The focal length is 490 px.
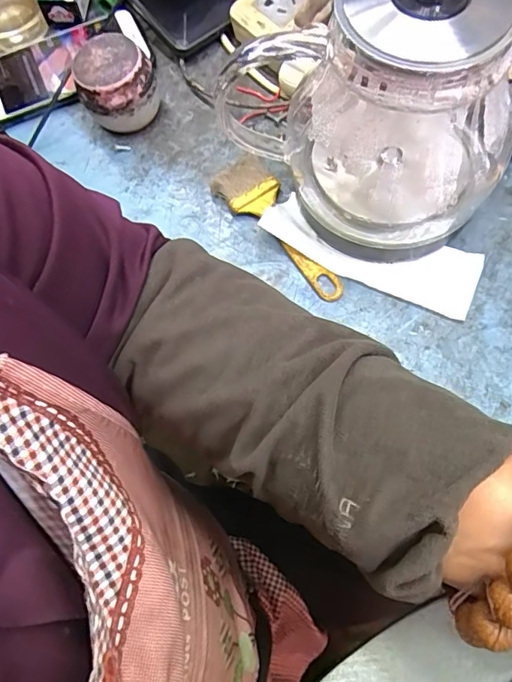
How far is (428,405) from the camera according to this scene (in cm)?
22.4

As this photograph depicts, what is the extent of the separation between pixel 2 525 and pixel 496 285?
0.336m

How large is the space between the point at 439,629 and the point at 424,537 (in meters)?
0.115

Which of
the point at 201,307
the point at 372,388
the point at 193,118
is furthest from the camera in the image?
the point at 193,118

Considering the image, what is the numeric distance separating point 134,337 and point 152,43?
339mm

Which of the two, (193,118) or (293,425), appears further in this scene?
(193,118)

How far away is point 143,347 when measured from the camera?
10.67 inches

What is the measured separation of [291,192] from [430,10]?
0.175 meters

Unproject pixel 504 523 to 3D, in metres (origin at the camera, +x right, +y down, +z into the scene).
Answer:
(0.104, 0.076, 0.201)

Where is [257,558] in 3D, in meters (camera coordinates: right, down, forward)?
(0.002, 0.234, 0.532)

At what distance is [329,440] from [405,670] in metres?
0.149

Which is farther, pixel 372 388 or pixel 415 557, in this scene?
pixel 372 388

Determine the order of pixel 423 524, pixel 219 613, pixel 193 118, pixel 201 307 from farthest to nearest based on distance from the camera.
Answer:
1. pixel 193 118
2. pixel 219 613
3. pixel 201 307
4. pixel 423 524

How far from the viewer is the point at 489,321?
0.342m

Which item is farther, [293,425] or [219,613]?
[219,613]

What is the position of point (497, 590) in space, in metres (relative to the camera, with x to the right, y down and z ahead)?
(0.097, 0.100, 0.195)

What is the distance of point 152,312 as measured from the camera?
271 millimetres

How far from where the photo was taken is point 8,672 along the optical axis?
0.179m

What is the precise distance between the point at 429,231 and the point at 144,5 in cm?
33.8

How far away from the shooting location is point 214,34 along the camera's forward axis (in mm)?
445

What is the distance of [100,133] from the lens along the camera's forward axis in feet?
1.401

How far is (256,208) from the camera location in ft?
1.257

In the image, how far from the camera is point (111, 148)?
0.421m
